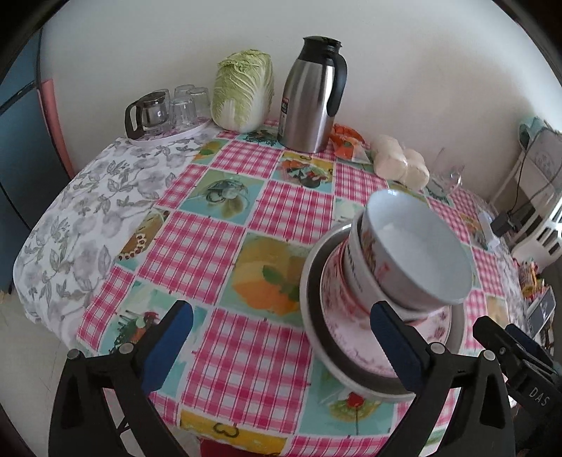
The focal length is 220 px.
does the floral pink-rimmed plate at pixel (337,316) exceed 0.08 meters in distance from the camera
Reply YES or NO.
YES
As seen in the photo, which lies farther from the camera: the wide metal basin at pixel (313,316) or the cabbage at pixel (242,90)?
The cabbage
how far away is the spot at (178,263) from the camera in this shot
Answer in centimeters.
Approximately 26.6 centimeters
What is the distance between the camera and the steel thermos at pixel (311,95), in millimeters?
Approximately 365 millimeters
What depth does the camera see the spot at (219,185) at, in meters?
Approximately 0.364 meters
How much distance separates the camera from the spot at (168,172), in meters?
Approximately 0.373 meters
